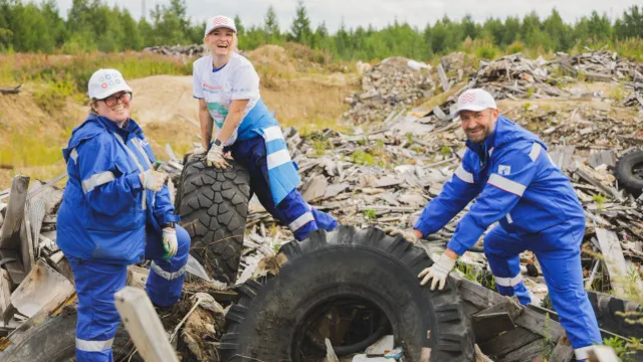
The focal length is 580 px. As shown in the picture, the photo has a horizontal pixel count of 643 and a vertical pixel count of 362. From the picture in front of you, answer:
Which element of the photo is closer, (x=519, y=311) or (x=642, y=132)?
(x=519, y=311)

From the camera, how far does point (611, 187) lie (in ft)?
29.1

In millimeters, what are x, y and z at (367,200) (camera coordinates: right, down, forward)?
(666, 285, 8484)

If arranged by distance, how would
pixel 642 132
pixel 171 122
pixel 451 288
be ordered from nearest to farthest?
pixel 451 288 < pixel 642 132 < pixel 171 122

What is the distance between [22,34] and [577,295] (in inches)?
1121

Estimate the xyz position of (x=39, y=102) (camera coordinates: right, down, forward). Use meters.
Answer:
(-8.63, -2.41, 17.83)

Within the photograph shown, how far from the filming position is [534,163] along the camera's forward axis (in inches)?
162

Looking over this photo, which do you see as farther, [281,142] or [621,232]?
[621,232]

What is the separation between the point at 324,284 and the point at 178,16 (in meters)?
35.4

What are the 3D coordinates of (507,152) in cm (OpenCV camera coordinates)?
(131, -20, 411)

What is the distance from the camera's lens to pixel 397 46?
32.9 meters

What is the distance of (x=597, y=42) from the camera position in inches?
947

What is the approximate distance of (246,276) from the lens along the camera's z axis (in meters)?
5.59

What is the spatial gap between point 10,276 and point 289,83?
1867 cm

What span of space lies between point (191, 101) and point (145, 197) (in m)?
16.3

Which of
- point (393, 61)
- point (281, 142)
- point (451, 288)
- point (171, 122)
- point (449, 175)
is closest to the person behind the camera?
point (451, 288)

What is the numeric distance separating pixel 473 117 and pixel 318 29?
32.5 metres

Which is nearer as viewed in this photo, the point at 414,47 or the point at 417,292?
the point at 417,292

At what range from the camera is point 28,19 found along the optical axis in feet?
88.5

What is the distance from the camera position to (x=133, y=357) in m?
4.17

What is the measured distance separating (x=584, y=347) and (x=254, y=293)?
7.50 ft

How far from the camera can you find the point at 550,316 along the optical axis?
4441 millimetres

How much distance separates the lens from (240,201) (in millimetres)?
5598
